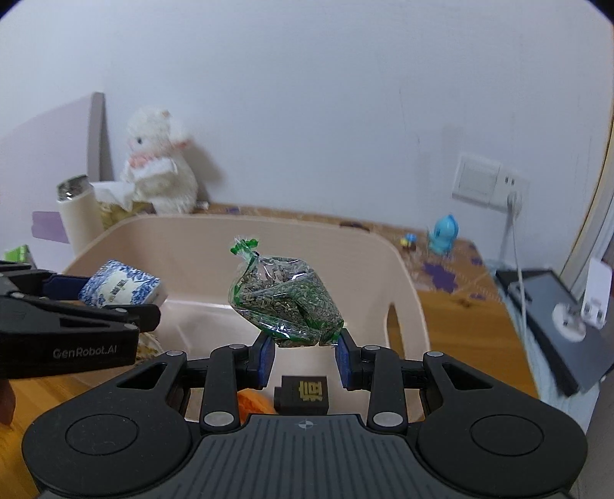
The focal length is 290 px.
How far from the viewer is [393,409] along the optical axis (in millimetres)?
61

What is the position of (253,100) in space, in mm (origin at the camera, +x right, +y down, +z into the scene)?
(-102, -309, 453)

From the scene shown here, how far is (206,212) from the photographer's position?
21.55 inches

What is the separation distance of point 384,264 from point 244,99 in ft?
1.351

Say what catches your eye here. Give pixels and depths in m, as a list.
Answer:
- wall switch plate (487, 180): 0.459 m
- small blue toy (443, 234): 0.460 m
- small dark box (303, 394): 0.220 m

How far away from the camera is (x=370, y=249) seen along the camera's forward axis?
0.892ft

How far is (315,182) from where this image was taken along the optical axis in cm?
53.5

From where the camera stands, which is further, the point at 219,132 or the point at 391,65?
the point at 219,132

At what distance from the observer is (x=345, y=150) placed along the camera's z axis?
489 millimetres

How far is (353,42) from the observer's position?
36.7cm

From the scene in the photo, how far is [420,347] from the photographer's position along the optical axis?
167mm

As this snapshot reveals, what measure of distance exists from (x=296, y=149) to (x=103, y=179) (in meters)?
0.510

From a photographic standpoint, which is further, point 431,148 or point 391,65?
point 431,148

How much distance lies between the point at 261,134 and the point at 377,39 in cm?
28.0

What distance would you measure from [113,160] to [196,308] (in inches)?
20.64

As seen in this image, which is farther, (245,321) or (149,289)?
(245,321)

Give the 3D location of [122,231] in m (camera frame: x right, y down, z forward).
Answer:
(-0.205, -0.041, 0.265)

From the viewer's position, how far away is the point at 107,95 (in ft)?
1.485
